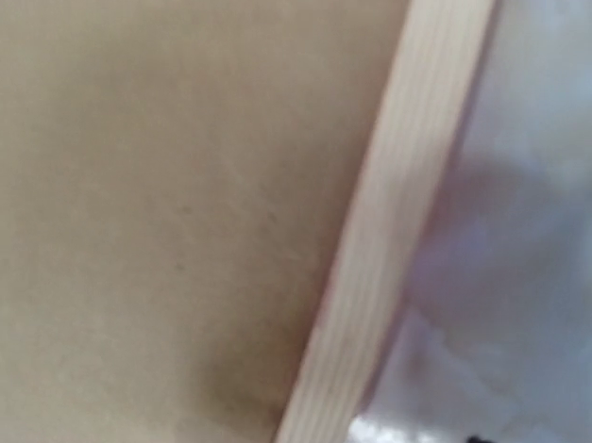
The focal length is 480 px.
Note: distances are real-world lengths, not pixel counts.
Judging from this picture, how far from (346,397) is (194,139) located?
0.216 ft

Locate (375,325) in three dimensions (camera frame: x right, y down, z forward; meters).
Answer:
(0.017, 0.022, 0.100)

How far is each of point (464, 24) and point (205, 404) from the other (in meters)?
0.10

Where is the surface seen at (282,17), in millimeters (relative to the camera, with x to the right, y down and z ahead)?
(-3, -43, 96)

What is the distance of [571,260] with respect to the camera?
98 mm

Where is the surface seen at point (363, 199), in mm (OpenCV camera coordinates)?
(14, -5, 97)

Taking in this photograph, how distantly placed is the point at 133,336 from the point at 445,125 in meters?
0.09

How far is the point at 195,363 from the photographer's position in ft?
0.36

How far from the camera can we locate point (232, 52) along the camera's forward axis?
0.322ft

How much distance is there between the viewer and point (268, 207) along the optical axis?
10.2 cm

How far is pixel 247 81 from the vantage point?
99 millimetres

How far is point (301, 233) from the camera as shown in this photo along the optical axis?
102mm

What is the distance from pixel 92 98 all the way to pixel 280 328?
6.8 cm

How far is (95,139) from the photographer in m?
0.10

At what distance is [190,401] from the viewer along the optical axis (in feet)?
0.37

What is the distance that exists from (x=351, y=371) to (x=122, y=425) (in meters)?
0.06

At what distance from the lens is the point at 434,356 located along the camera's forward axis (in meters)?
0.10
